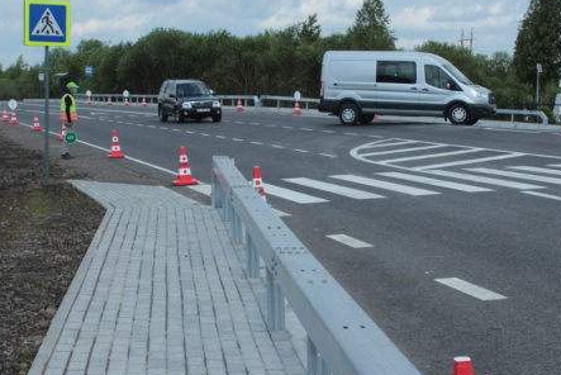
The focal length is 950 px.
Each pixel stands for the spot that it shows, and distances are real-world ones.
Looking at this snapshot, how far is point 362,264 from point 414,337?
2.94m

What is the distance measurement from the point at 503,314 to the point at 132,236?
504 centimetres

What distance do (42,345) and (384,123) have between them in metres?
32.5

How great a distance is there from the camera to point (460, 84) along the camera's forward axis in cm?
3520

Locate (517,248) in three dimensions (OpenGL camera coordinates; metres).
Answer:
(2.59, -0.67, -10.30)

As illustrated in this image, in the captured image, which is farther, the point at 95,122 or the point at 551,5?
the point at 551,5

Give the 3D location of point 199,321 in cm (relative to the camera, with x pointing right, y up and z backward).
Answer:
(-60, -98, -701)

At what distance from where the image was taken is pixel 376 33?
7332 cm

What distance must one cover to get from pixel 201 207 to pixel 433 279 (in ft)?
19.3

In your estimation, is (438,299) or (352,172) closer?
(438,299)

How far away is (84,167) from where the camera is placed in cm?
2201

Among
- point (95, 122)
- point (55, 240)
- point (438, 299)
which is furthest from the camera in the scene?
point (95, 122)

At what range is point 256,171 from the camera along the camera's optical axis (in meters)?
13.8

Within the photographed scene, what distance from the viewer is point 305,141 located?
28908mm

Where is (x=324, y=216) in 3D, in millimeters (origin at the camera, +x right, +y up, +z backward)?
(625, -402, -13374)

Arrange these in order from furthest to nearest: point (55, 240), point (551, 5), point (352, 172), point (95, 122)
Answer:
1. point (551, 5)
2. point (95, 122)
3. point (352, 172)
4. point (55, 240)

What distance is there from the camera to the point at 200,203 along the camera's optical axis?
15.1 metres

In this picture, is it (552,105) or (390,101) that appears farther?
(552,105)

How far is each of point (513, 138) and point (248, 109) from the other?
32953mm

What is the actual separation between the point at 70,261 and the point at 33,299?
173 cm

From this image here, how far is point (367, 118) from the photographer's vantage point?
37.3 m

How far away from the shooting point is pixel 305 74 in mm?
74793

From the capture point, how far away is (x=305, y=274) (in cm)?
553
